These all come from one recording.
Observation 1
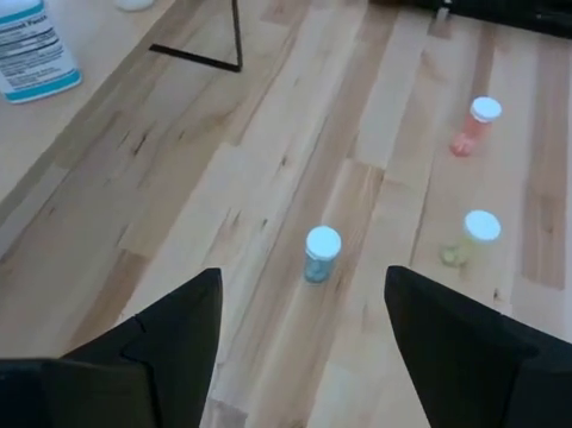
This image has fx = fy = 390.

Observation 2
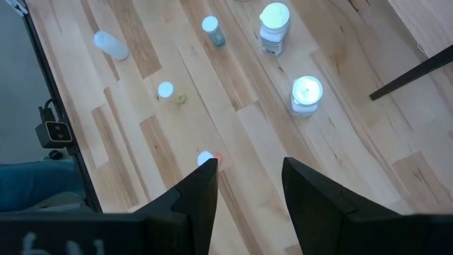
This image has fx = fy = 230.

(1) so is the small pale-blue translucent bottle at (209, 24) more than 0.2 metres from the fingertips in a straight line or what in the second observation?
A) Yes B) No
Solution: A)
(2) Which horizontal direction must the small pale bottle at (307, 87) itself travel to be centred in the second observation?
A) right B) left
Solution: B)
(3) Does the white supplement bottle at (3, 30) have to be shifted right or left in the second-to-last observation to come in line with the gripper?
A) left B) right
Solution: B)
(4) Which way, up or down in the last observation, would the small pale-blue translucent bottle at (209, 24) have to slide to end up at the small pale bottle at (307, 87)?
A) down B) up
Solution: A)
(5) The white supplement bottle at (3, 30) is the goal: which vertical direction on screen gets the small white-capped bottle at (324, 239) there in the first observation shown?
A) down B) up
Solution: B)
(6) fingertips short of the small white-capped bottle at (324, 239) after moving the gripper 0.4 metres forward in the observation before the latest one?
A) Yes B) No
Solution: B)
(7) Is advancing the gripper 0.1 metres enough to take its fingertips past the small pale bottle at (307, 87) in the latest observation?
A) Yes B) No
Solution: B)
